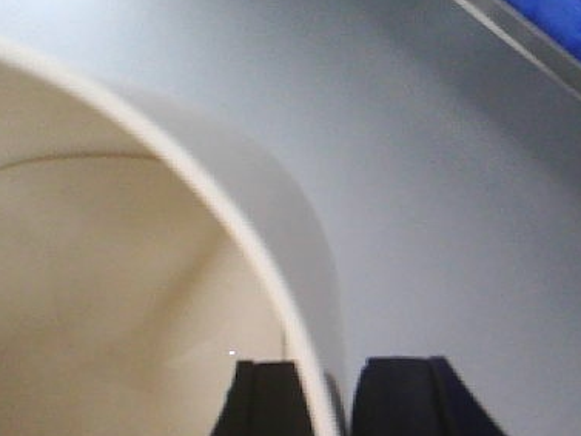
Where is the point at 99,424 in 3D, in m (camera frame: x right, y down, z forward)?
(-0.042, 0.046, 0.174)

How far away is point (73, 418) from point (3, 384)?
0.02 metres

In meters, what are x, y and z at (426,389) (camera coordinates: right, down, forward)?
(0.017, 0.022, 0.098)

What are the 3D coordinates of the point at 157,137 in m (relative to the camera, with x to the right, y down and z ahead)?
(-0.016, -0.010, 0.096)

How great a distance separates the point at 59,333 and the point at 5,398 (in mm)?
19

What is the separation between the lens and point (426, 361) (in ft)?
0.35

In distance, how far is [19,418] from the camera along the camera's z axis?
0.578 ft

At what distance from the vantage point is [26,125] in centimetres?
15.8

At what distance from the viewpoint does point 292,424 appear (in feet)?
0.30

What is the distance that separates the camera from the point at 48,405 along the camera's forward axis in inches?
6.90

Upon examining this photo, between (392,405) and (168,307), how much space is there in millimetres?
90

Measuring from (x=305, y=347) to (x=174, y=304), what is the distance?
8.5cm

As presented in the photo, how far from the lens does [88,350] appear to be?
175 millimetres

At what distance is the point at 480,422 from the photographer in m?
0.09

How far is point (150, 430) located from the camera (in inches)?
6.80

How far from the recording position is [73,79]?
100 mm

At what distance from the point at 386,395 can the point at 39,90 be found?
8.7cm

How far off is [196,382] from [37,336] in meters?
0.04
